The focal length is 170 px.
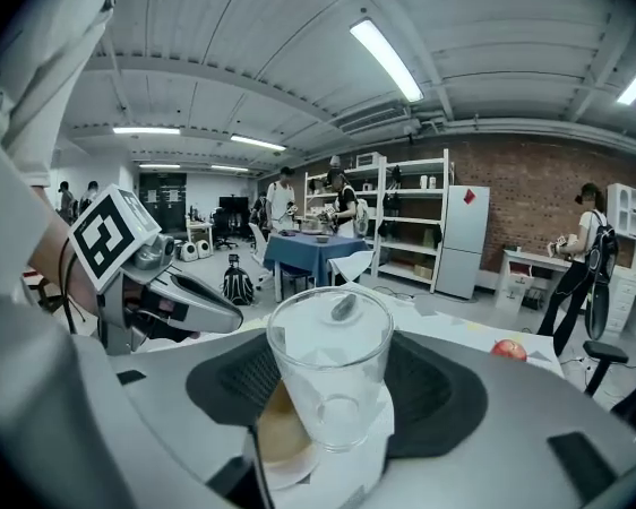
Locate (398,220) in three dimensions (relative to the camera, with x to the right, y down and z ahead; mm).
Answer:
(1189, -508, 2331)

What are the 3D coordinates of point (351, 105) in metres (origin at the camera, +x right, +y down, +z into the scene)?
(0.498, -2.436, 2.219)

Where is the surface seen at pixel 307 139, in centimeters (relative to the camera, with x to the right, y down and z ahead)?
(-30.6, -278.1, 369.2)

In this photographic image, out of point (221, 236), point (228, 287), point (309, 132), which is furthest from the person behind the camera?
point (221, 236)

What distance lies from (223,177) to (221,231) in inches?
99.19

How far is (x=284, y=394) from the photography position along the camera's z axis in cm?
20.6

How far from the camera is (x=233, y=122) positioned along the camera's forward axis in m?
2.796

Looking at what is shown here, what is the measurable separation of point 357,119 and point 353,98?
35.9cm

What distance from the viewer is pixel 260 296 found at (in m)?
2.020

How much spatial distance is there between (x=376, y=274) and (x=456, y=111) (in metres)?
2.972

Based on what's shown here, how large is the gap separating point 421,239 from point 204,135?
495.4cm

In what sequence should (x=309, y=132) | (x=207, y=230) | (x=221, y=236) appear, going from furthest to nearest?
(x=221, y=236)
(x=207, y=230)
(x=309, y=132)

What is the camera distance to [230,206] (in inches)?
225.89

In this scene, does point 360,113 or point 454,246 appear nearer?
point 454,246

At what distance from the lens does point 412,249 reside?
7.432 ft

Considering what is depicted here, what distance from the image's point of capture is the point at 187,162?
4575 millimetres

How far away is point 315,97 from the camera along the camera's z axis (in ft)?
6.862

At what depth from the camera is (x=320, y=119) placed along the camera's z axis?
8.038 ft

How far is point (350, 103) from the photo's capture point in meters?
2.162

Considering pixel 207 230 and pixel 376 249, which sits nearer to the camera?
pixel 376 249

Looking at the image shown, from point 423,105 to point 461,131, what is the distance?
692 millimetres

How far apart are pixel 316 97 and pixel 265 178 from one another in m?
4.544

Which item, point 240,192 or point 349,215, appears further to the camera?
point 240,192
